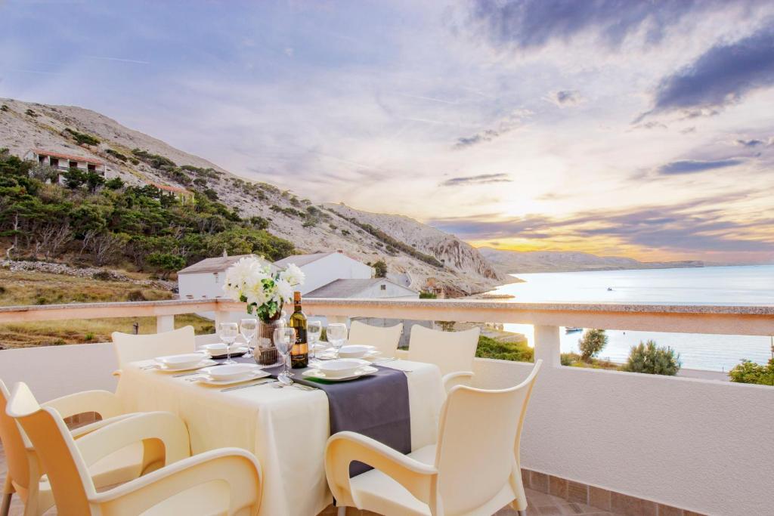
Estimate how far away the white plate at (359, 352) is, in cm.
235.4
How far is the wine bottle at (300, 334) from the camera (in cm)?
208.8
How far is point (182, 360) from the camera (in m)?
2.144
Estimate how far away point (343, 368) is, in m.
1.907
